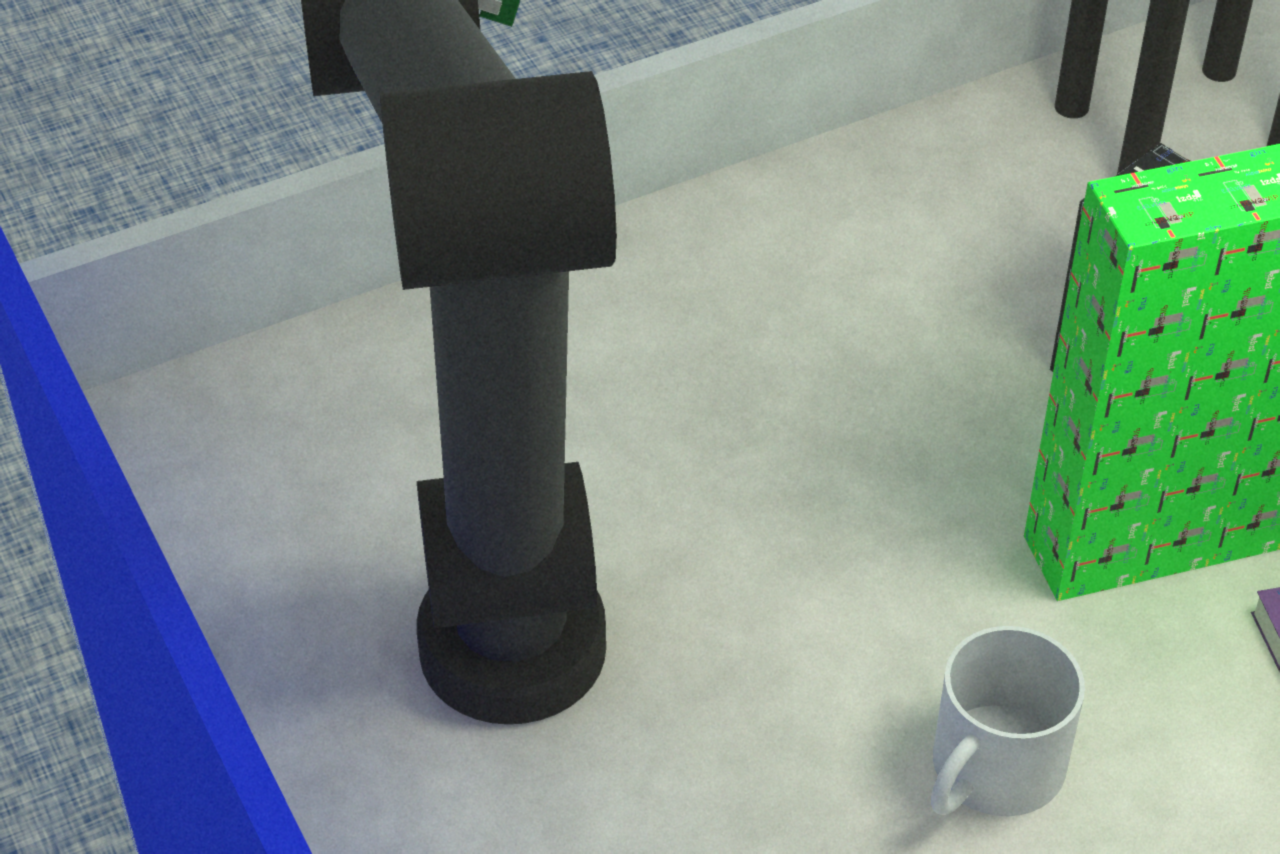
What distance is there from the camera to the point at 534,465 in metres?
1.281

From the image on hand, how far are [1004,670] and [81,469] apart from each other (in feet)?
1.830

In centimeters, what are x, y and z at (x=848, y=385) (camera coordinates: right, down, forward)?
(14.5, -2.9, 166.8)

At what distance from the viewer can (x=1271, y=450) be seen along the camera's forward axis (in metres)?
1.484

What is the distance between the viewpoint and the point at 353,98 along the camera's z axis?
2.878 m

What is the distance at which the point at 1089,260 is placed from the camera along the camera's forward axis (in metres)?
1.368

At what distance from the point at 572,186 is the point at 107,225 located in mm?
1769

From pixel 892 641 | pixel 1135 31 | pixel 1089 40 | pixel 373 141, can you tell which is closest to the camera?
pixel 892 641

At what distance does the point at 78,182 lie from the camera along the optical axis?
9.108 ft

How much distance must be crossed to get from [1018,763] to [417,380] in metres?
0.521

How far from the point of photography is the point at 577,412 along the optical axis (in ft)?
5.416

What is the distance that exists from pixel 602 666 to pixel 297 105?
1.521 m

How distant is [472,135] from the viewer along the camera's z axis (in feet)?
3.463

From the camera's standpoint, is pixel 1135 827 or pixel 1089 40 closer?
pixel 1135 827

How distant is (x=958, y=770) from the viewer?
137.3 cm

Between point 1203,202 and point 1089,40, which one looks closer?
point 1203,202

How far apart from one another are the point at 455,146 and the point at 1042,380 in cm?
72.1

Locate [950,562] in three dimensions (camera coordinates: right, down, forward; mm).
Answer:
(202, 88, 1560)

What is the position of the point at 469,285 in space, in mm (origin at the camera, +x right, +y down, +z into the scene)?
(-79, -66, 1117)

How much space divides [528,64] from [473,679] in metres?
1.583

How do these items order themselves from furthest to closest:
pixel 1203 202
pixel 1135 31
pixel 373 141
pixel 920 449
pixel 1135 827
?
pixel 373 141
pixel 1135 31
pixel 920 449
pixel 1135 827
pixel 1203 202

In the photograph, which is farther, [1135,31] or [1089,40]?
[1135,31]

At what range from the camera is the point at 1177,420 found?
143.5cm
